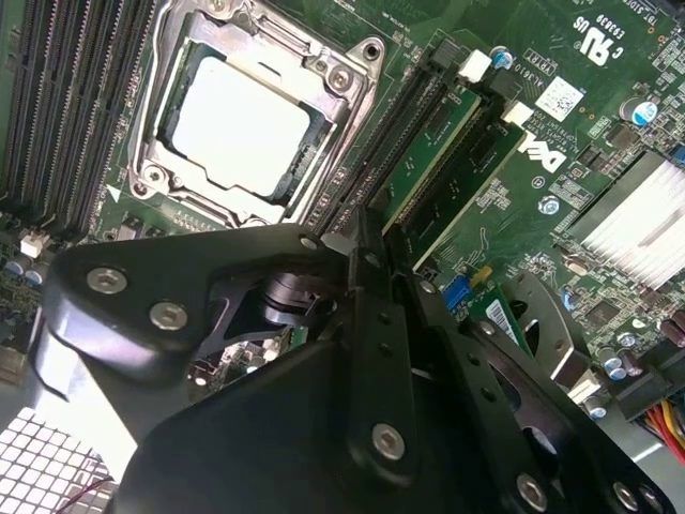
(1) Is point [429, 359] or point [35, 281] the nearer one? Tell me briefly.
Solution: Point [429, 359], it seems.
(2) Quick check: how far is point [84, 282] from point [469, 381]? Tell me briefly.
Solution: Estimated: 0.075 metres.
(3) ok so point [454, 388] and point [246, 416], which one is further away from the camera in this shot
Tell me briefly.
Solution: Point [454, 388] is the more distant one.
(4) So how far away from us is point [381, 487] in this picture? Tell me briefly.
Solution: I'd say 0.061 metres.
(5) Please compute the straight-line distance between point [35, 281] and point [454, 388]. Tell me briefly.
Solution: Somewhere around 0.214 metres.
(6) the depth at point [84, 282]? Tell me briefly.
Solution: It's 0.072 metres away.
(7) What's the depth of point [469, 381] in this frame? Tell me briefly.
Solution: Maybe 0.087 metres.
(8) Give an estimate of the distance between point [381, 487] and point [246, 416]. Tell me briefly.
Solution: That's roughly 0.023 metres.
